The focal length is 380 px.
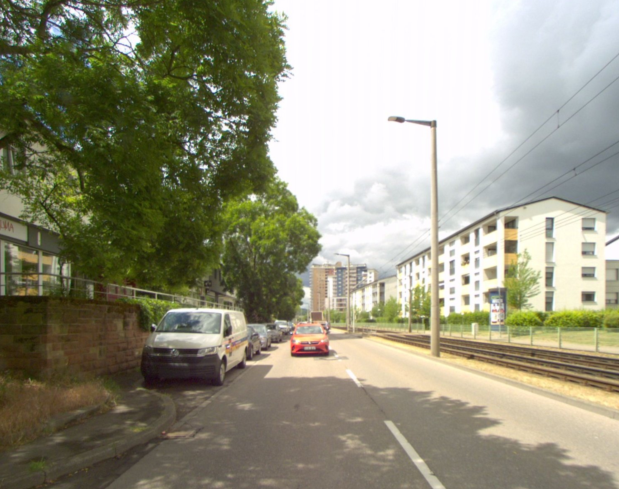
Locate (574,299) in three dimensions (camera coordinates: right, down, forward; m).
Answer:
(29.46, 6.08, 41.37)

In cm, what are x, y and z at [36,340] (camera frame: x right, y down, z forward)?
(-499, 176, 679)

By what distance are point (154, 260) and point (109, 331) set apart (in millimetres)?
2797

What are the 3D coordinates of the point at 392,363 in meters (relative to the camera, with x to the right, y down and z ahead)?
(3.10, 4.40, 13.55)

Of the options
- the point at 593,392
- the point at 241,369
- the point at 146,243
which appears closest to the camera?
the point at 146,243

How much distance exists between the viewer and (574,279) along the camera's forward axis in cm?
4179

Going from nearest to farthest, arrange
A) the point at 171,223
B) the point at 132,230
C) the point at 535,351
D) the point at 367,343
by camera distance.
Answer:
the point at 132,230, the point at 171,223, the point at 535,351, the point at 367,343

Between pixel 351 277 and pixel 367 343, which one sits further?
pixel 351 277

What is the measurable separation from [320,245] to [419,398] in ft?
79.2

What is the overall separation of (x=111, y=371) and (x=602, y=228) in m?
50.7

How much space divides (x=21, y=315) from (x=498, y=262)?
44.7 metres

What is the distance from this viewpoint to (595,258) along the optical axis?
42.3 metres

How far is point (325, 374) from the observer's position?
11.4 metres

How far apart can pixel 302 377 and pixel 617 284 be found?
158ft

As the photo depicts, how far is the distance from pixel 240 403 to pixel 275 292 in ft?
95.2

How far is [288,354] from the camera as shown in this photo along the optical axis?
18.1m

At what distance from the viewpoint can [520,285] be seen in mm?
36416

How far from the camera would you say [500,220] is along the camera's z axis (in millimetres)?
43202

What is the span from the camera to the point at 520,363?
14.2 meters

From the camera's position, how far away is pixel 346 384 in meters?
9.31

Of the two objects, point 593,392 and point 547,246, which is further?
point 547,246

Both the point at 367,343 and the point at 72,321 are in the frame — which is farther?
the point at 367,343

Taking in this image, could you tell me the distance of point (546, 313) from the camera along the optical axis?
33.7 meters
